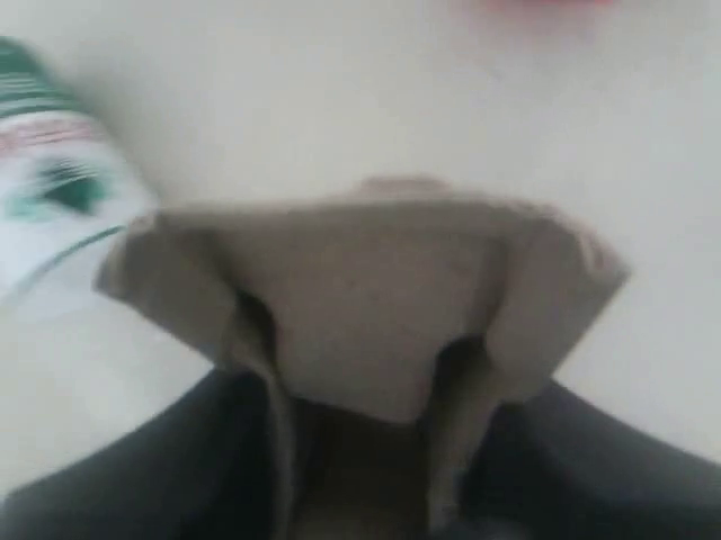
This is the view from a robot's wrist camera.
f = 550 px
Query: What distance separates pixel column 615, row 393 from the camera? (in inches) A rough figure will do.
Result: Roughly 7 in from the viewpoint.
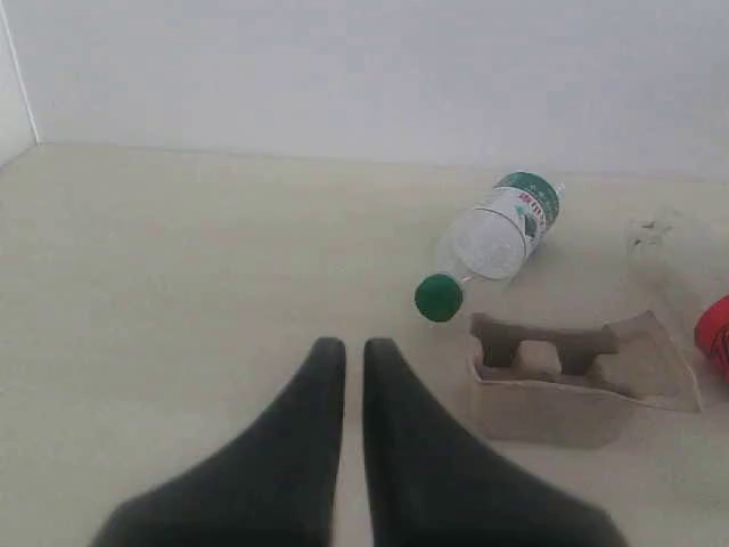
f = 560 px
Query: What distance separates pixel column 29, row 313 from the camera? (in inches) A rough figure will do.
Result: Roughly 17 in from the viewpoint.
